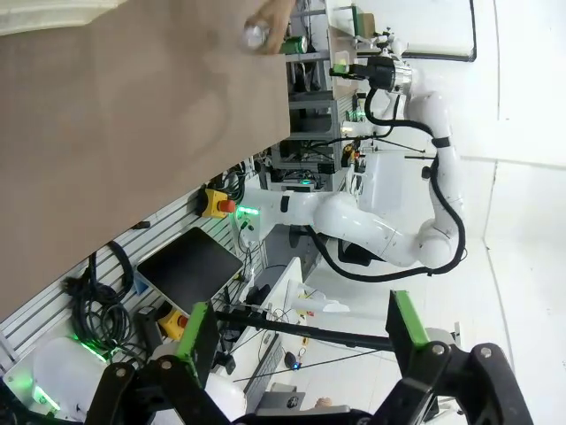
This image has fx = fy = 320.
### How far into the scene is pixel column 485, row 99, counting from the camera? I need it in centimeters. Leave out the unit.
357.5

### Camera-to-pixel column 83, row 295 range? I need it in centimeters. Leave out the unit.
52.5

### Which sits closer to the camera, pixel column 246, row 328 or pixel column 133, row 396, in this frame?
pixel column 133, row 396

